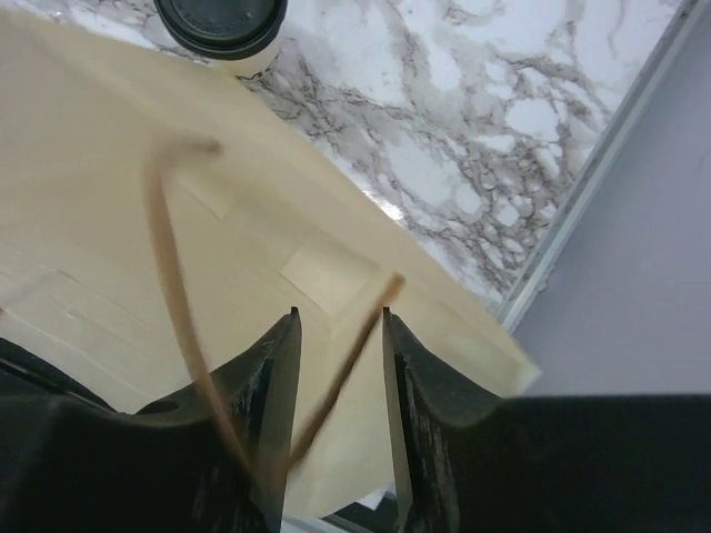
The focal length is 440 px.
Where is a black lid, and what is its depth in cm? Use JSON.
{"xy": [226, 30], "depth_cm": 28.9}
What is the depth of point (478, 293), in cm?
44.8
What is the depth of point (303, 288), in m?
0.397
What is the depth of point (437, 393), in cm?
8.2
